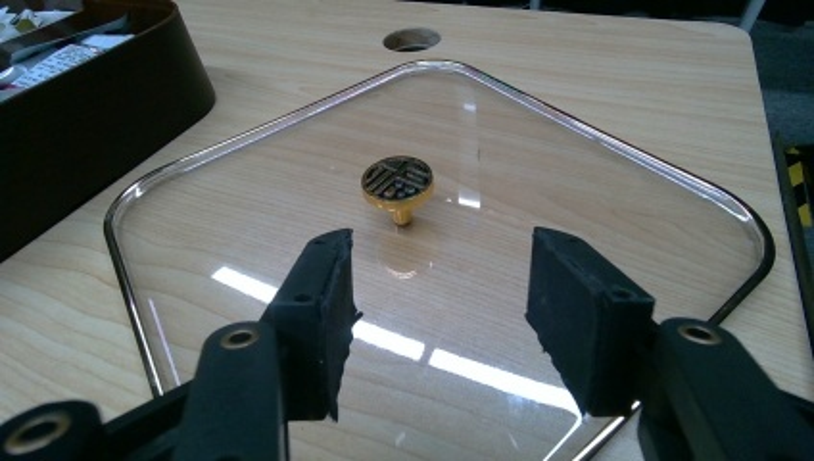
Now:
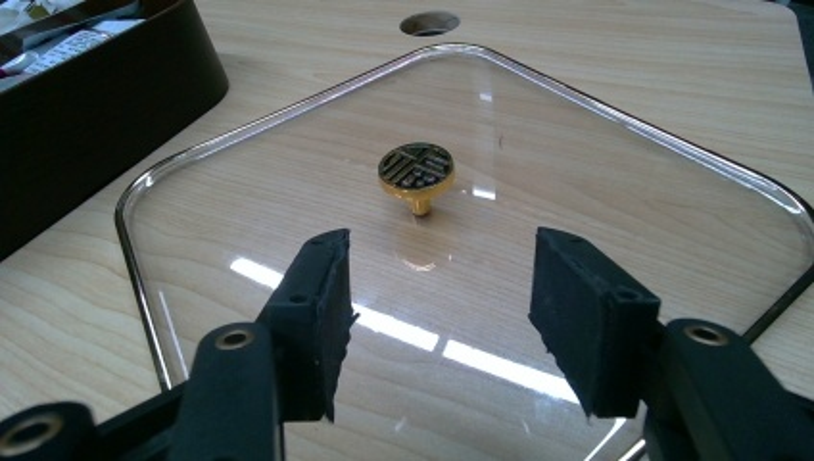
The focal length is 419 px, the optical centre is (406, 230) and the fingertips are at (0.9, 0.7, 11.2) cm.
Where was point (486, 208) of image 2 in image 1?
[464, 217]
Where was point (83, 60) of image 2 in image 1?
[73, 75]
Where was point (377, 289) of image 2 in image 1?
[360, 295]
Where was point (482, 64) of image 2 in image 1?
[463, 80]
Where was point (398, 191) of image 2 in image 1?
[380, 202]
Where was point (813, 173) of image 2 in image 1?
[762, 185]
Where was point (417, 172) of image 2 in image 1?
[399, 184]
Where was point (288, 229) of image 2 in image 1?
[275, 239]
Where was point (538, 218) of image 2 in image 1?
[513, 226]
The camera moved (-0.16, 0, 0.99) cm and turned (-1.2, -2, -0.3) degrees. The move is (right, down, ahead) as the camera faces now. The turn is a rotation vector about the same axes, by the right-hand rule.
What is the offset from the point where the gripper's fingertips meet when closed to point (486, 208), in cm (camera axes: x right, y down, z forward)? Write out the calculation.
Match in image 1: (464, 217)
Lens distortion: small
Corrected for the turn = (464, 217) rotated by (1.2, 2, 0.3) degrees = (479, 208)
Parallax in x = 479 - 486 = -7 px, too small to triangulate
Estimated depth ≈ 19.7 cm
Right of the camera = (x - centre x) * depth / focal length = (486 - 406) * 19.7 / 419 = 3.8 cm
Down from the camera = (y - centre y) * depth / focal length = (208 - 230) * 19.7 / 419 = -1.0 cm
From the fingertips = (right, down, depth) - fingertips = (3.8, -1.0, 19.7) - (0.9, 0.7, 11.2) = (2.9, -1.7, 8.5) cm
Between the fingers? no
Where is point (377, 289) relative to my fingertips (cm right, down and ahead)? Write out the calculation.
Match in image 1: (360, 295)
Lens distortion: small
Corrected for the turn = (360, 295) rotated by (1.2, 2, 0.3) degrees = (375, 286)
Parallax in y = 286 - 289 = -3 px, too small to triangulate
Estimated depth ≈ 17.3 cm
Right of the camera = (x - centre x) * depth / focal length = (377 - 406) * 17.3 / 419 = -1.2 cm
Down from the camera = (y - centre y) * depth / focal length = (289 - 230) * 17.3 / 419 = 2.4 cm
From the fingertips = (right, down, depth) - fingertips = (-1.2, 2.4, 17.3) - (0.9, 0.7, 11.2) = (-2.1, 1.7, 6.1) cm
Between the fingers? no
